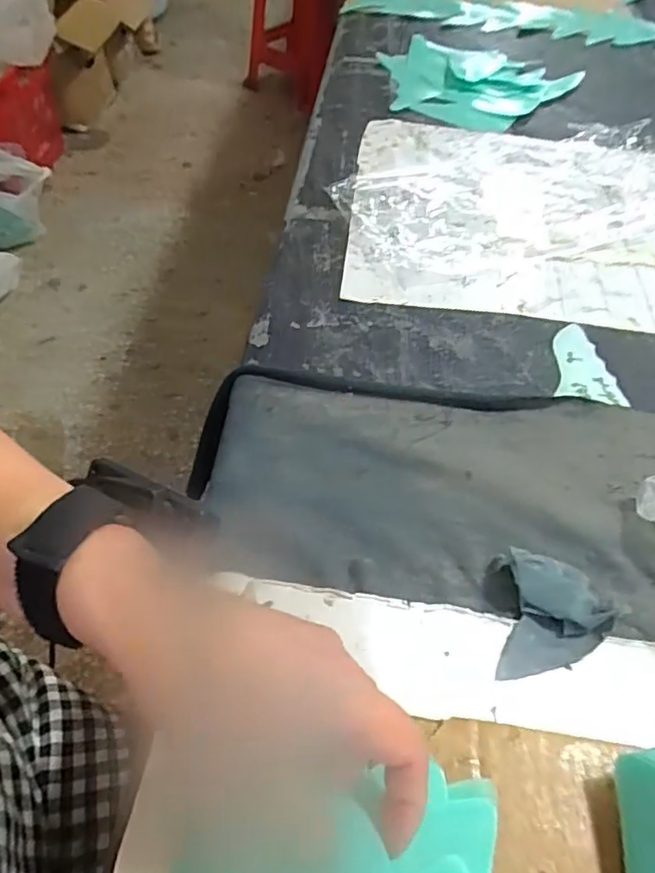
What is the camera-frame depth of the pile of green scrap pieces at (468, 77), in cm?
75.8
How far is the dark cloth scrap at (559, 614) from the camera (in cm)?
32.2
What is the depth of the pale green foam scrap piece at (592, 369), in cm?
45.0
